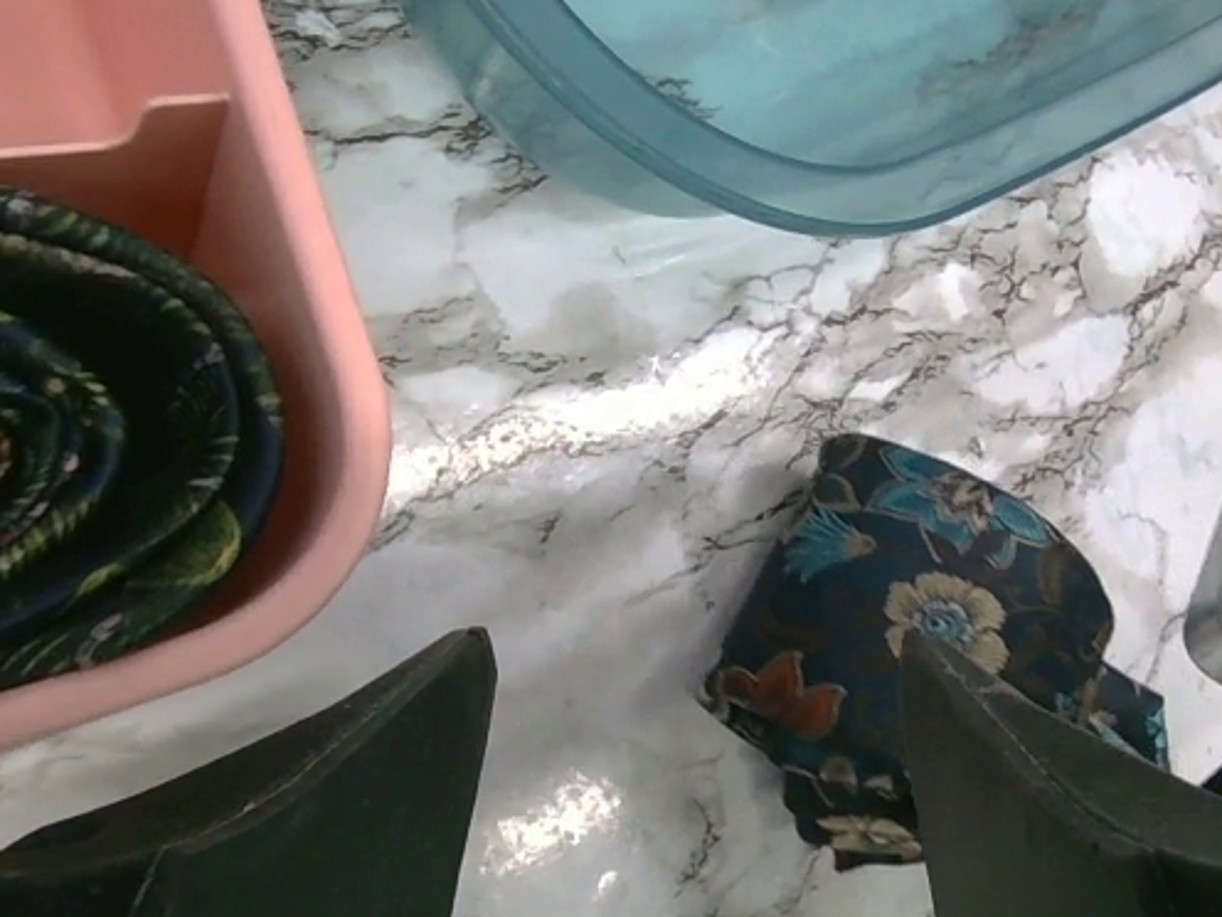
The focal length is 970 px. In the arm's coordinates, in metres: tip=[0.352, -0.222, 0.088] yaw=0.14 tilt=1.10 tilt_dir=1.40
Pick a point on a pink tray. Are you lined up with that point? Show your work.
Pink tray: pixel (109, 75)
Where the gripper would land, going straight down: (536, 658)
Error right in the picture ≈ -0.087 m
Error up in the picture ≈ 0.101 m
Picture right, in the arm's axes = (cos(yaw), sin(yaw)) = (cos(0.14), sin(0.14)) = (0.990, 0.140)
Picture up, in the arm's axes = (-sin(yaw), cos(yaw)) = (-0.140, 0.990)
Move = error right × picture right + error up × picture up = -0.087 × (0.990, 0.140) + 0.101 × (-0.140, 0.990) = (-0.100, 0.088) m
Goal = tip + move = (0.352, -0.222) + (-0.100, 0.088) = (0.252, -0.134) m
Distance to move = √((-0.100)² + 0.088²) = 0.133 m
Lined up (within 0.02 m)? 0.133 ≥ 0.02, so no
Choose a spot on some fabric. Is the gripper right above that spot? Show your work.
Fabric: pixel (902, 543)
Where the gripper would land, going straight down: (536, 658)
Error right in the picture ≈ 0.067 m
Error up in the picture ≈ 0.025 m
Picture right, in the arm's axes = (cos(yaw), sin(yaw)) = (cos(0.14), sin(0.14)) = (0.990, 0.140)
Picture up, in the arm's axes = (-sin(yaw), cos(yaw)) = (-0.140, 0.990)
Move = error right × picture right + error up × picture up = 0.067 × (0.990, 0.140) + 0.025 × (-0.140, 0.990) = (0.063, 0.034) m
Goal = tip + move = (0.352, -0.222) + (0.063, 0.034) = (0.415, -0.188) m
Distance to move = √(0.063² + 0.034²) = 0.072 m
Lined up (within 0.02 m)? 0.072 ≥ 0.02, so no
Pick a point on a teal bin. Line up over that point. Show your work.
Teal bin: pixel (836, 82)
Where the gripper would land, going straight down: (536, 658)
Error right in the picture ≈ 0.079 m
Error up in the picture ≈ 0.158 m
Picture right, in the arm's axes = (cos(yaw), sin(yaw)) = (cos(0.14), sin(0.14)) = (0.990, 0.140)
Picture up, in the arm's axes = (-sin(yaw), cos(yaw)) = (-0.140, 0.990)
Move = error right × picture right + error up × picture up = 0.079 × (0.990, 0.140) + 0.158 × (-0.140, 0.990) = (0.056, 0.167) m
Goal = tip + move = (0.352, -0.222) + (0.056, 0.167) = (0.408, -0.055) m
Distance to move = √(0.056² + 0.167²) = 0.176 m
Lined up before the move (within 0.02 m)? 0.176 ≥ 0.02, so no
